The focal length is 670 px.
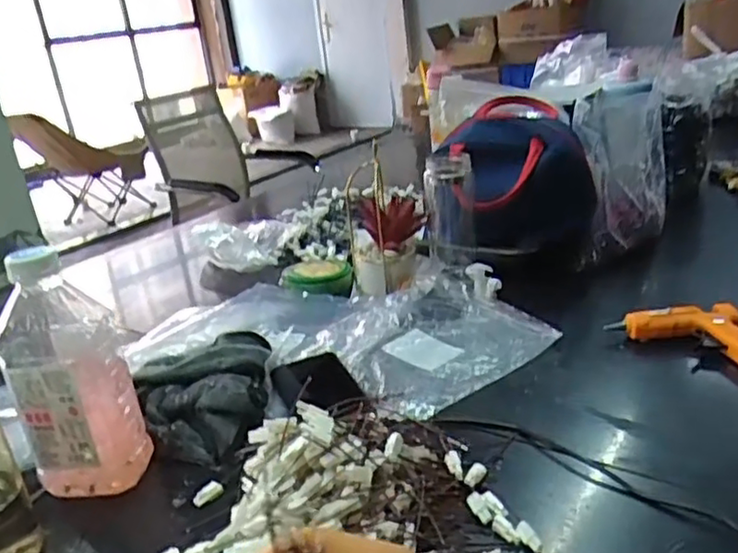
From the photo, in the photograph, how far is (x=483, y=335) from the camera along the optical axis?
797 mm

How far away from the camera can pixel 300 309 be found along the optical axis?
0.923m

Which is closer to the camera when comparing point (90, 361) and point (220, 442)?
point (90, 361)

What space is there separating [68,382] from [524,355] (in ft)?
1.520

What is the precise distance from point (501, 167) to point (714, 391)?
1.279ft

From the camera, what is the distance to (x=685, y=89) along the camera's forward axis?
116.7 centimetres

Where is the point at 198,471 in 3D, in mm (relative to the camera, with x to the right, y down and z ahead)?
(-158, 181, 620)

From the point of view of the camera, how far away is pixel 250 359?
2.344 ft

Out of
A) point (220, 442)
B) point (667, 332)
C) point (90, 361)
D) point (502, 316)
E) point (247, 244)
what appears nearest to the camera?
point (90, 361)

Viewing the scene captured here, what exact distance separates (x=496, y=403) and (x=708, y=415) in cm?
19.3

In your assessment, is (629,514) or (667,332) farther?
(667,332)

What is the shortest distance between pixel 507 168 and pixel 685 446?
44.0cm

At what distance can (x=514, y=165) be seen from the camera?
89.7 cm

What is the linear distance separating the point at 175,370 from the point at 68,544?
0.629ft

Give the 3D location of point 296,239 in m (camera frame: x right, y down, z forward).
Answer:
(-0.126, -0.065, 1.162)

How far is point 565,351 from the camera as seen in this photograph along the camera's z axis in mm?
737

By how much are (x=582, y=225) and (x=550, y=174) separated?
3.42 inches

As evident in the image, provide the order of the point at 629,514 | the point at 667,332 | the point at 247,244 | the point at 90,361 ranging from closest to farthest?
1. the point at 629,514
2. the point at 90,361
3. the point at 667,332
4. the point at 247,244

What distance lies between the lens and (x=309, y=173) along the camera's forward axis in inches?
107.29

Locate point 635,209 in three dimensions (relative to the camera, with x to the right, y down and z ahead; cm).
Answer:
(39.1, -9.8, 98.3)

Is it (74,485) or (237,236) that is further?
(237,236)

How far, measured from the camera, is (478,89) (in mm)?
1056

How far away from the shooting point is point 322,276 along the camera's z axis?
970 millimetres
